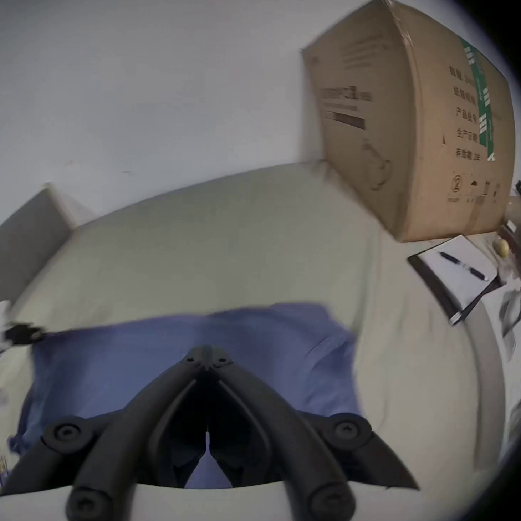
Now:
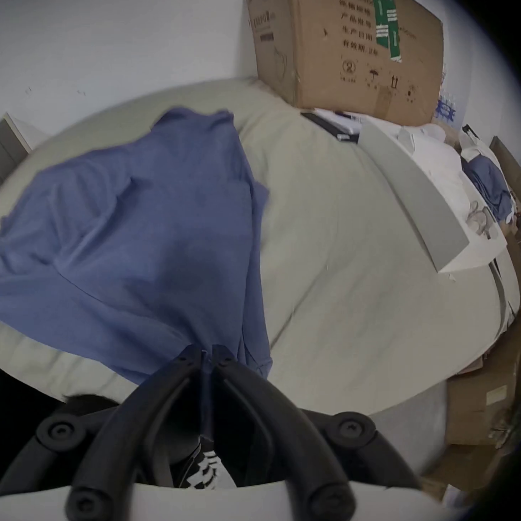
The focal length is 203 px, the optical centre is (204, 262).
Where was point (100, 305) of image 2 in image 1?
out of view
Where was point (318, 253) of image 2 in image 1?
out of view
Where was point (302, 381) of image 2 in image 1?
out of view
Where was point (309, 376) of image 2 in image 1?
out of view
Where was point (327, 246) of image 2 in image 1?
out of view
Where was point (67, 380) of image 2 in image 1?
out of view
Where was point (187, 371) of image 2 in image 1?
on the gripper
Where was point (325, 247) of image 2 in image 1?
out of view
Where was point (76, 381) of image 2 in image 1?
out of view
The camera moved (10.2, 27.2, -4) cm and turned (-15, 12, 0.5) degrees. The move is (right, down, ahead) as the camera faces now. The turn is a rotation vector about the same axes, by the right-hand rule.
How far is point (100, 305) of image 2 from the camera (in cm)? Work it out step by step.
Match in image 1: out of view, so can't triangulate
Estimated depth ≈ 18.0 cm
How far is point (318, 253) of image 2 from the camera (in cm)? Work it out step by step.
Match in image 1: out of view, so can't triangulate
Estimated depth ≈ 17.8 cm
